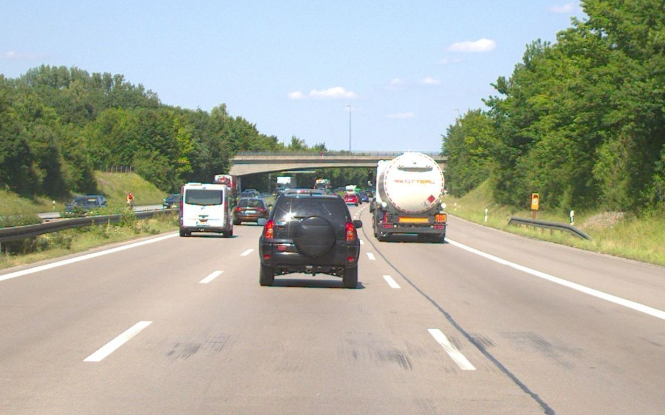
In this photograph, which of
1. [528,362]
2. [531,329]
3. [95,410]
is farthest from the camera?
[531,329]

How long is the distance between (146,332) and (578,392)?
6.73 meters

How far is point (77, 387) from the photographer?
15556 mm

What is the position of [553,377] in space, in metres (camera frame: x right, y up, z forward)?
(1.94, -1.48, 17.68)

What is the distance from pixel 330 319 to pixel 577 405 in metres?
9.81

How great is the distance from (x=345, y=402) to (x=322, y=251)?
1903 centimetres

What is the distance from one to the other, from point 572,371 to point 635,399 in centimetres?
267

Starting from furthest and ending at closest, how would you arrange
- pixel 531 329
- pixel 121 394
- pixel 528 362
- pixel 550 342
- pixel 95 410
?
pixel 531 329 → pixel 550 342 → pixel 528 362 → pixel 121 394 → pixel 95 410

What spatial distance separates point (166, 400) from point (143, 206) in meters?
63.9

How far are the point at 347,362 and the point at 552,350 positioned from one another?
3.15 meters

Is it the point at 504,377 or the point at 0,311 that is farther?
the point at 0,311

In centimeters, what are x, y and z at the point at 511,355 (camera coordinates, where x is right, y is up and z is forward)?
(176, -144, 1978)

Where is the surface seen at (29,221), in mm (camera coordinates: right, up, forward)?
(-6836, -328, 45567)

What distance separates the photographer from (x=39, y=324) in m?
22.3

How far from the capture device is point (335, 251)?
3412 centimetres

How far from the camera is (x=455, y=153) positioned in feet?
246

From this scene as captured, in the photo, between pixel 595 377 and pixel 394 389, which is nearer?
pixel 394 389

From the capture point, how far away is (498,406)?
1477 centimetres

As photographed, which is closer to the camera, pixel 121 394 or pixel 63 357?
pixel 121 394

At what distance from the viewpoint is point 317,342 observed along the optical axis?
67.9ft

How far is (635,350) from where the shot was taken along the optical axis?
20.9 meters

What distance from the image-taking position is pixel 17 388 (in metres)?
15.4

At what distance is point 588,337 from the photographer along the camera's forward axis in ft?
75.0
